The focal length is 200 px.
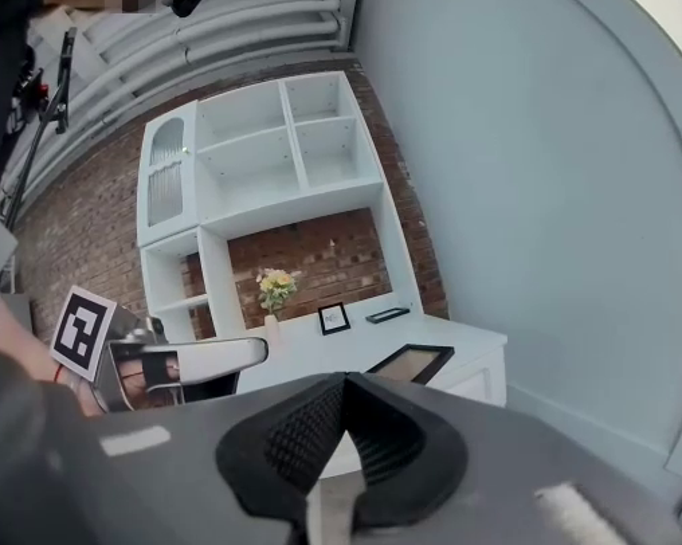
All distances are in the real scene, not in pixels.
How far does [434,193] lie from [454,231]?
21.5 cm

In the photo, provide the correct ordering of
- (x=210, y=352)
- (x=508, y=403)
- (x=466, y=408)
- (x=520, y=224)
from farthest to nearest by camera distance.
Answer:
(x=508, y=403) > (x=520, y=224) > (x=210, y=352) > (x=466, y=408)

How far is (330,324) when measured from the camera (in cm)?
78.4

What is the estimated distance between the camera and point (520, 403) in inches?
22.44

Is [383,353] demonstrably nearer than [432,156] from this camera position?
Yes

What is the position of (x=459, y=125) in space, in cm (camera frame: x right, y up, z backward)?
(44.2, 55.5, -59.7)

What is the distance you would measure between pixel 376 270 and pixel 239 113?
41.34 inches

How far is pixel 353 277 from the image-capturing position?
3.228 ft

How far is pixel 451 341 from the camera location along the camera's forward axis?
397 millimetres

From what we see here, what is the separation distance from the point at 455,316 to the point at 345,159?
3.255 feet

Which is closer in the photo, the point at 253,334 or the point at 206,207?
the point at 206,207

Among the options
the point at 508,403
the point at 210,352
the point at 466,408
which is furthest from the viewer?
the point at 508,403

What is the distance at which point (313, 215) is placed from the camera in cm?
87.5

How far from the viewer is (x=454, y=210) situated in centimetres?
79.7

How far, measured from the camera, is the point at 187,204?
61.9 centimetres

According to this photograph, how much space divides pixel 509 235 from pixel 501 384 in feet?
1.581

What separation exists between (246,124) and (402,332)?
1.203 metres

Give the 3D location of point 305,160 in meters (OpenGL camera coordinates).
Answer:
(-0.176, 0.548, -0.915)

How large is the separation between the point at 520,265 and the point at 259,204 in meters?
0.899

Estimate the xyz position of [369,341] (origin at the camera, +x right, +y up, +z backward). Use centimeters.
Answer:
(8.2, -19.9, -56.2)

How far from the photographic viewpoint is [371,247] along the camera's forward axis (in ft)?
3.286

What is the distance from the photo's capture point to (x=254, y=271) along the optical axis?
93.9 cm
